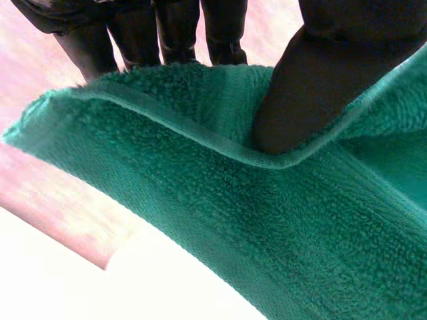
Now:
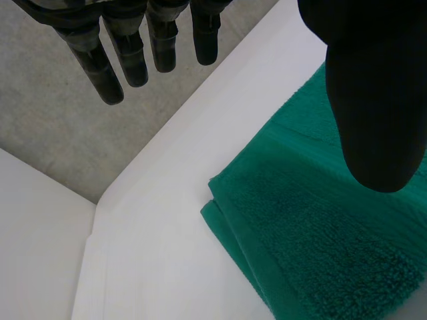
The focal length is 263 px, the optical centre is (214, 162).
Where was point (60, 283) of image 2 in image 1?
out of view
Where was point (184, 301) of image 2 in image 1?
out of view
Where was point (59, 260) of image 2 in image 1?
out of view
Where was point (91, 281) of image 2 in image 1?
out of view
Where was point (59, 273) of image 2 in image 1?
out of view
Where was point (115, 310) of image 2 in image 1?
out of view
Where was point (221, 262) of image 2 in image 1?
out of view
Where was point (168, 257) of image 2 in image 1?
out of view
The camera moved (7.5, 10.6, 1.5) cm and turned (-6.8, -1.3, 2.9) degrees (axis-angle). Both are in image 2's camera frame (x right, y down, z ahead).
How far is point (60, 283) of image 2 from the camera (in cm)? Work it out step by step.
Match in image 1: out of view, so can't triangulate
Depth ≈ 39.1 cm
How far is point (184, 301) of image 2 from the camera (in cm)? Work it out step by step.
Match in image 1: out of view, so can't triangulate
Depth ≈ 23.1 cm
